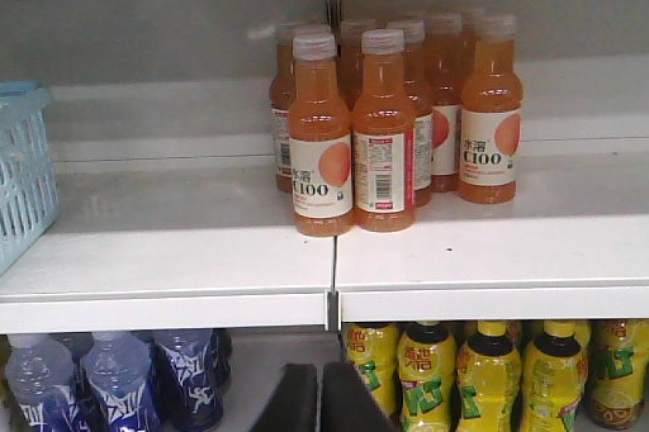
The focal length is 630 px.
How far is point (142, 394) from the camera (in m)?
0.72
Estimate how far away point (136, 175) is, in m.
0.86
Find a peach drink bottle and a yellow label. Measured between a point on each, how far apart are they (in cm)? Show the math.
Peach drink bottle: pixel (384, 114), depth ≈ 60.5 cm
Yellow label: pixel (426, 364), depth ≈ 69.5 cm
Offset across the image ≈ 26.3 cm
Depth offset = 69.5 - 60.5 = 9.0 cm
Total distance = sqrt(offset across the image^2 + depth offset^2) = sqrt(26.3^2 + 9.0^2) = 27.8 cm
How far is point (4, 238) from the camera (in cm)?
61.1
